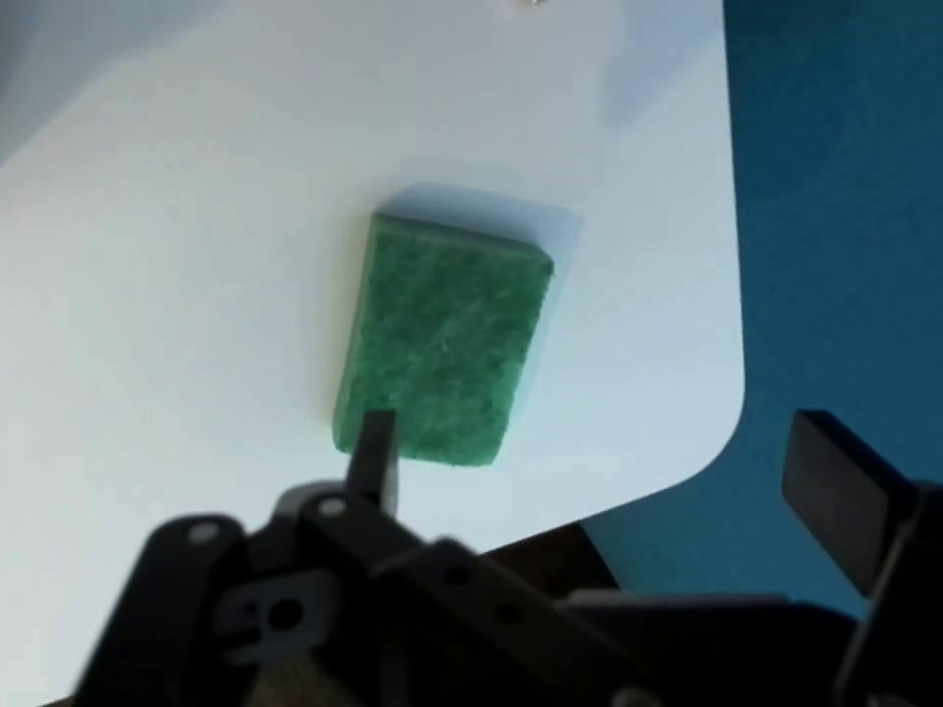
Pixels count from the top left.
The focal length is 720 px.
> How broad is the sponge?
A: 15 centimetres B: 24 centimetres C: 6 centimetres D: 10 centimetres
C
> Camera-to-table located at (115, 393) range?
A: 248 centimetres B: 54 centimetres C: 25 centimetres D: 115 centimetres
C
